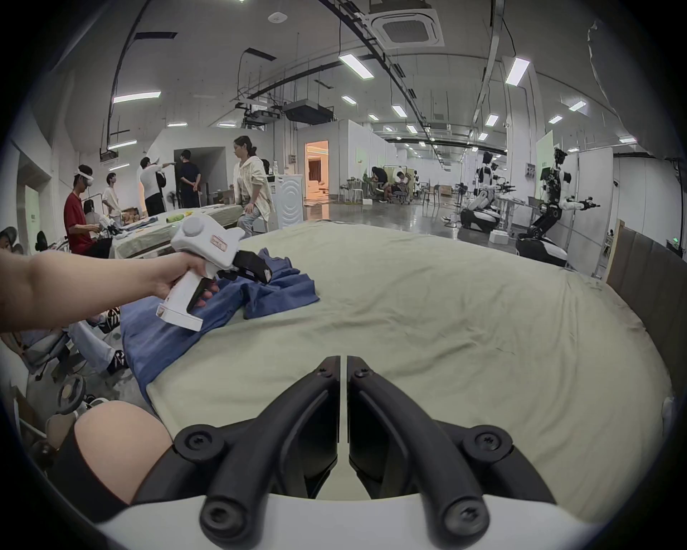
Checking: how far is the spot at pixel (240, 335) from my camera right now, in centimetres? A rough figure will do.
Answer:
32 centimetres
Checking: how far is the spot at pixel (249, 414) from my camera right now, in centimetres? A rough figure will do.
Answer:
19 centimetres
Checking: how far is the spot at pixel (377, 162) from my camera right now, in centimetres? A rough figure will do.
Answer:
760 centimetres
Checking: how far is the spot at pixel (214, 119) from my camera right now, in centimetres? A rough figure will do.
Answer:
464 centimetres
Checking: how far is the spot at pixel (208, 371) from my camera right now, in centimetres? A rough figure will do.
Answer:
24 centimetres
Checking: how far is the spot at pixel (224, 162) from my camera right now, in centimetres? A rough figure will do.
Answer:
556 centimetres
